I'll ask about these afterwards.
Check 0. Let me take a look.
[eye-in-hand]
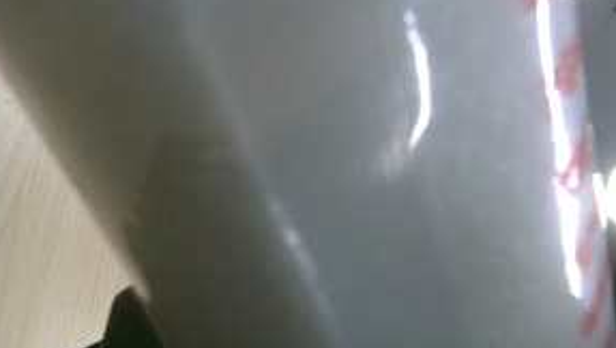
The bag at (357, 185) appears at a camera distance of 5.3 centimetres.
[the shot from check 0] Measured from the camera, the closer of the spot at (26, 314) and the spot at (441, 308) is the spot at (441, 308).
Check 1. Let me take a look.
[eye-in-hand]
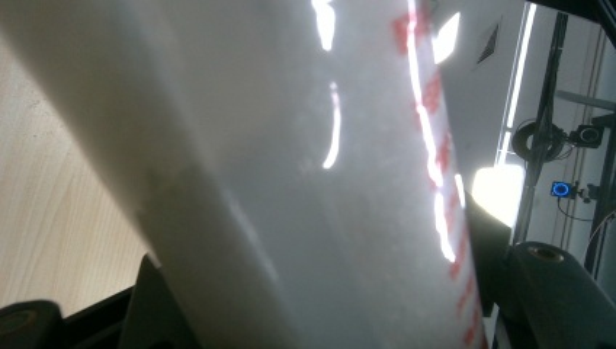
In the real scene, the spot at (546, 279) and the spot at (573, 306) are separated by 0.6 centimetres, point to point.
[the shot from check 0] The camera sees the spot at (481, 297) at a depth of 5.8 centimetres.
